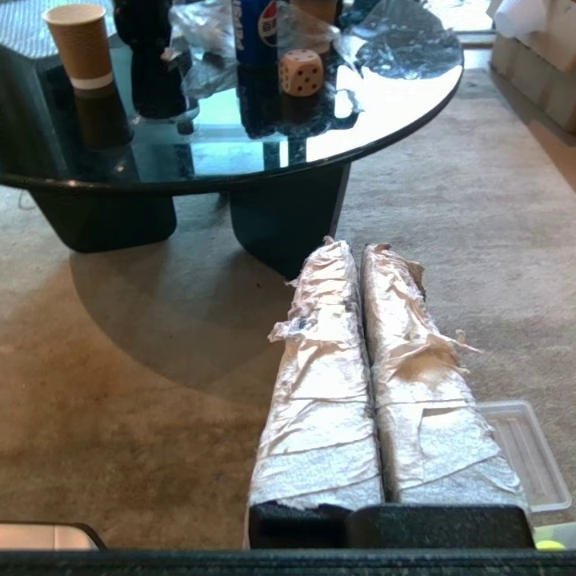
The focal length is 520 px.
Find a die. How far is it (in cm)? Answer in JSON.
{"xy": [302, 73], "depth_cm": 70.8}
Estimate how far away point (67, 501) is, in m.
0.791
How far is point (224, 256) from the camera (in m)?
1.155
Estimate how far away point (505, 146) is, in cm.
148.6
